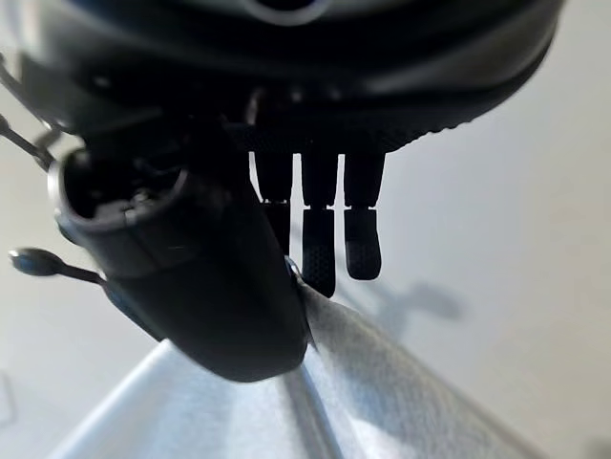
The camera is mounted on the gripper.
The distance between the lens and the point at (x=179, y=371) is 0.147 meters.
The point at (x=130, y=245) and the point at (x=319, y=362) differ in depth, and the closer of them is the point at (x=130, y=245).
From the viewpoint, the point at (x=281, y=361) is farther than the point at (x=164, y=144) by approximately 0.037 meters.
The camera sees the point at (x=122, y=266) at a depth of 0.062 meters.
The point at (x=150, y=217) is at a depth of 0.055 meters.
